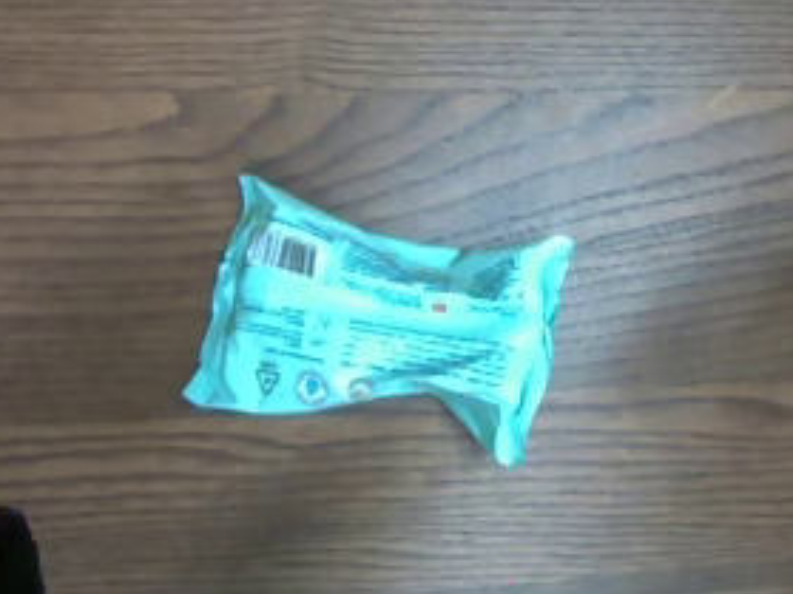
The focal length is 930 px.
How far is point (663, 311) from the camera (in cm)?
37.5
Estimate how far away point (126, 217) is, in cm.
34.5
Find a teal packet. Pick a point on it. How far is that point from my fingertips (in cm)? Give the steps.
Where the fingertips would meet: at (504, 562), depth ≈ 9.5 cm
Teal packet: at (359, 316), depth ≈ 32.6 cm
Forward = object depth - fingertip depth = 32.6 - 9.5 = 23.1 cm
Right of the fingertips ≈ -5.4 cm
Down from the fingertips ≈ -0.5 cm
Total distance = √(forward² + right² + down²) = √(23.1² + (-5.4)² + (-0.5)²) = 23.7 cm
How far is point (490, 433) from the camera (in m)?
0.333
